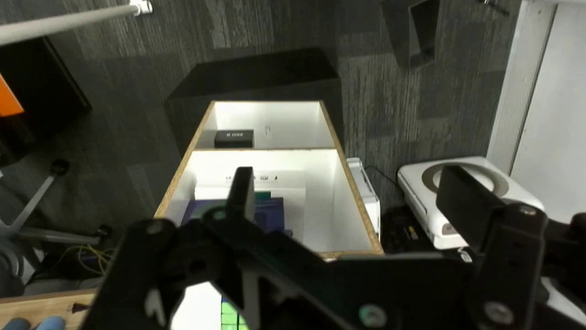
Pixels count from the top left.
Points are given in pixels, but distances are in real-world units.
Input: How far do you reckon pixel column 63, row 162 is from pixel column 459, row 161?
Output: 1.93 m.
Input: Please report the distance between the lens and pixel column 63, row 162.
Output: 1.64 m.
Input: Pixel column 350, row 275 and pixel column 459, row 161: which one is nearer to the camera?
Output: Pixel column 350, row 275.
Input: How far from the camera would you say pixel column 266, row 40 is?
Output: 1.40 m.
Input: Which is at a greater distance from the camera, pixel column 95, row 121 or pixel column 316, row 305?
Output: Pixel column 95, row 121.
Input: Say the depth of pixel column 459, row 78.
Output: 1.48 m.
